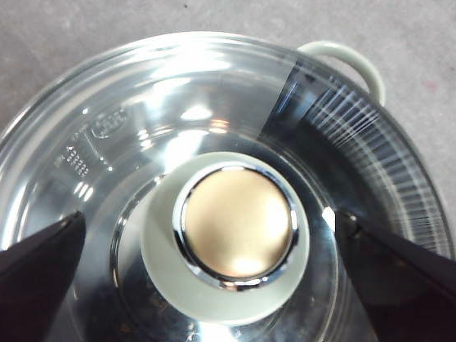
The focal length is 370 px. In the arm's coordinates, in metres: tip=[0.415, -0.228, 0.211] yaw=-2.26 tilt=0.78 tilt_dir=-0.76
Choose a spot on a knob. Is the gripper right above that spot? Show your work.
Knob: at (234, 235)
Going straight down, the gripper lands at: (210, 221)
Error right in the image ~ 0.009 m
Error up in the image ~ -0.005 m
Image right, in the arm's axes = (cos(yaw), sin(yaw)) = (cos(-2.26), sin(-2.26)) = (-0.636, -0.772)
Image up, in the arm's axes = (-sin(yaw), cos(yaw)) = (0.772, -0.636)
Move = error right * image right + error up * image up = 0.009 * (-0.636, -0.772) + (-0.005) * (0.772, -0.636) = (-0.010, -0.004) m
New position = tip + move = (0.415, -0.228) + (-0.010, -0.004) = (0.405, -0.232) m
Length of the move = sqrt((-0.010)**2 + (-0.004)**2) = 0.011 m
Lined up (within 0.02 m)? 0.011 < 0.02, so yes
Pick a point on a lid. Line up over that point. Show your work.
Lid: at (122, 130)
Going straight down, the gripper lands at: (210, 221)
Error right in the image ~ -0.048 m
Error up in the image ~ 0.074 m
Image right, in the arm's axes = (cos(yaw), sin(yaw)) = (cos(-2.26), sin(-2.26)) = (-0.636, -0.772)
Image up, in the arm's axes = (-sin(yaw), cos(yaw)) = (0.772, -0.636)
Move = error right * image right + error up * image up = -0.048 * (-0.636, -0.772) + 0.074 * (0.772, -0.636) = (0.088, -0.010) m
New position = tip + move = (0.415, -0.228) + (0.088, -0.010) = (0.503, -0.238) m
Length of the move = sqrt(0.088**2 + (-0.010)**2) = 0.089 m
Lined up before the move (within 0.02 m)? 0.089 >= 0.02, so no
